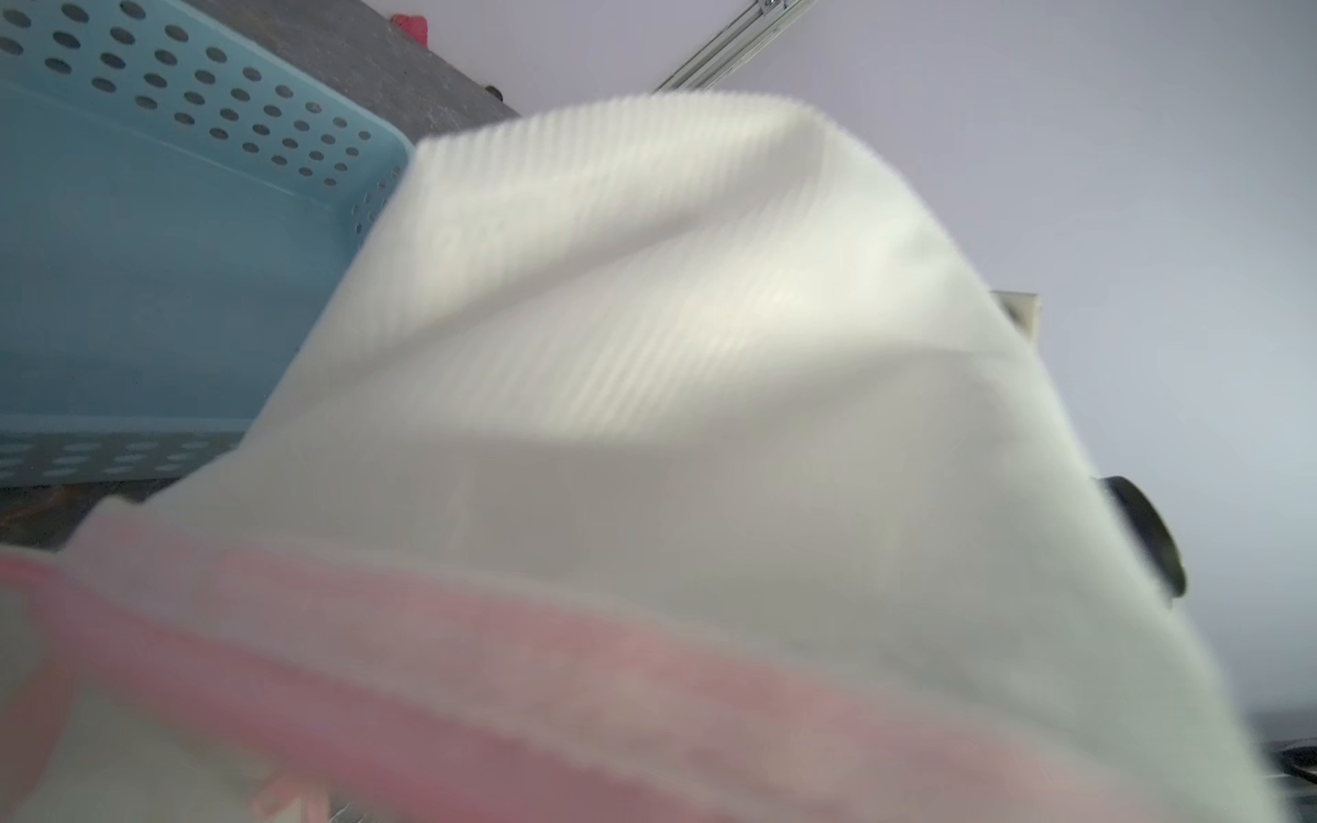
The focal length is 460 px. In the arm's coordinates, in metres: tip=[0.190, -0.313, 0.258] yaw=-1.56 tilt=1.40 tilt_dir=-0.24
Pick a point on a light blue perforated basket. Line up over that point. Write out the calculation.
Light blue perforated basket: pixel (199, 181)
Going straight down, the gripper lands at: (196, 793)
Error right in the image ~ -0.161 m
Error up in the image ~ 0.254 m
Image right, in the arm's axes = (cos(yaw), sin(yaw)) = (cos(-1.56), sin(-1.56)) = (0.011, -1.000)
Image up, in the arm's axes = (-sin(yaw), cos(yaw)) = (1.000, 0.011)
Move = error right * image right + error up * image up = -0.161 * (0.011, -1.000) + 0.254 * (1.000, 0.011) = (0.252, 0.164) m
Goal = tip + move = (0.190, -0.313) + (0.252, 0.164) = (0.442, -0.149) m
Length of the move = sqrt(0.252**2 + 0.164**2) = 0.301 m
Lined up before moving (within 0.02 m)? 0.301 >= 0.02, so no
